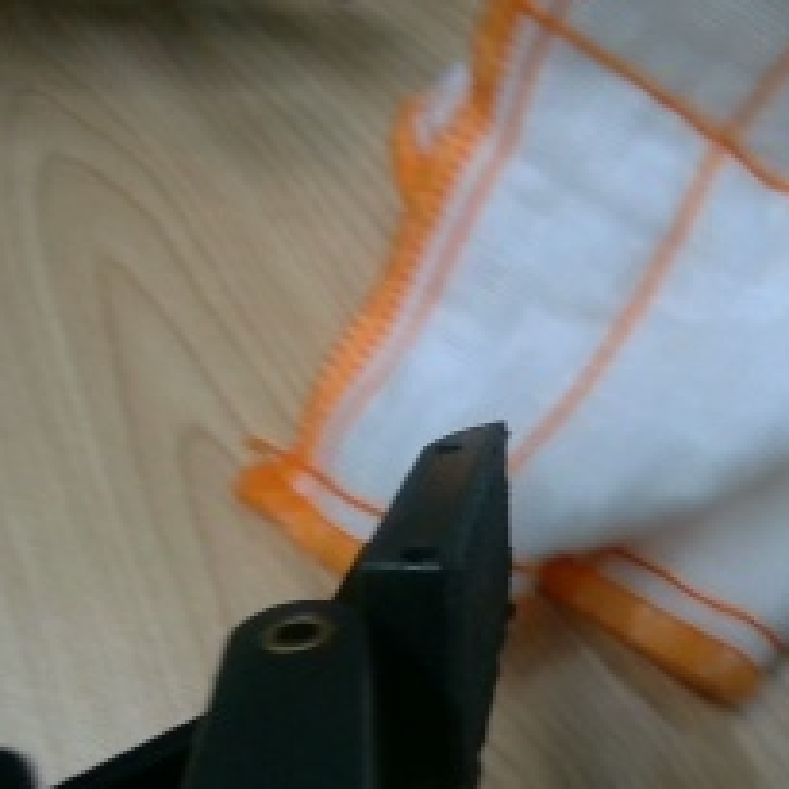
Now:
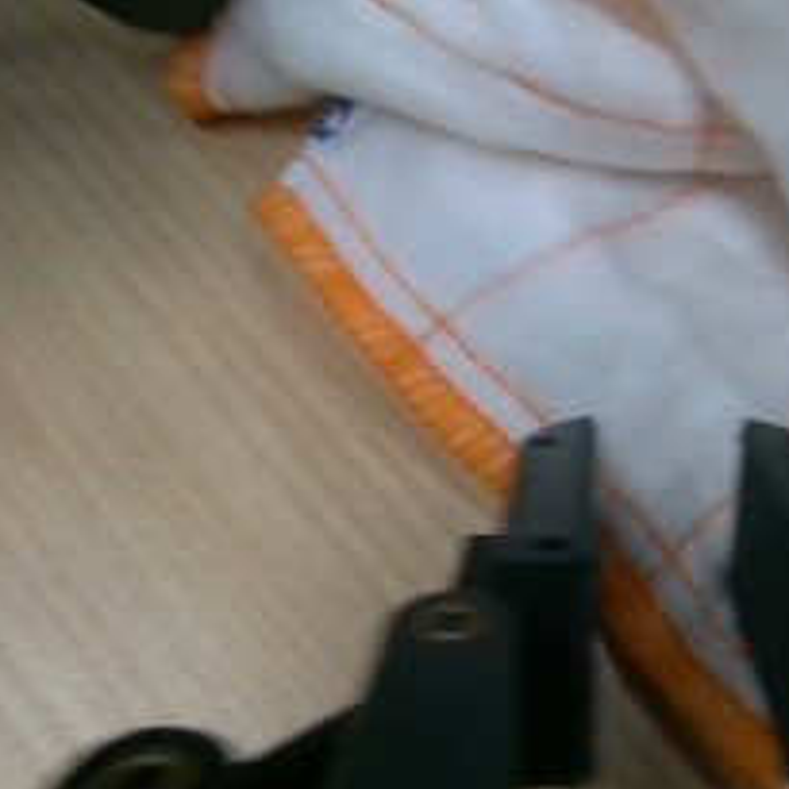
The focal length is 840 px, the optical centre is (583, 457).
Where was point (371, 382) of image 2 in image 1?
hidden
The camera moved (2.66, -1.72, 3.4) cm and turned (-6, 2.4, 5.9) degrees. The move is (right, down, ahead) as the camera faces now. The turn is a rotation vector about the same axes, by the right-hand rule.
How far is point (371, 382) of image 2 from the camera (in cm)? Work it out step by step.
Match in image 1: hidden, so can't triangulate
Depth ≈ 11.7 cm
